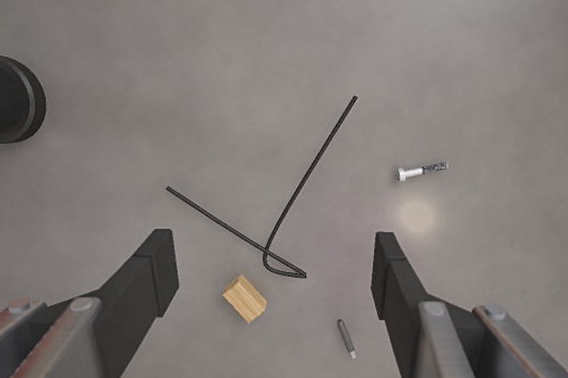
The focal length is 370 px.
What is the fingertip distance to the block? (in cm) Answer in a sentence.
Distance from the claw tips to the block is estimated at 29 centimetres.
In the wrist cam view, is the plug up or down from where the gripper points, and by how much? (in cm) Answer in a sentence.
In the gripper frame, the vertical correction needed to align with the plug is 24 centimetres down.
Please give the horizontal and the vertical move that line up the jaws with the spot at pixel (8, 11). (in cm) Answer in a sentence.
Lining up the fingers on the spot at pixel (8, 11) means moving them 29 centimetres left and 11 centimetres up.
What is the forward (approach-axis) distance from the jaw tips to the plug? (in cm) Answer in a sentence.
To be level with the plug, the gripper must still advance 23 centimetres.
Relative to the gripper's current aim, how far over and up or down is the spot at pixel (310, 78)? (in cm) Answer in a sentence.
For the TCP to aim directly at the spot at pixel (310, 78), the required in-plane correction is 1 centimetre right and 5 centimetres up.
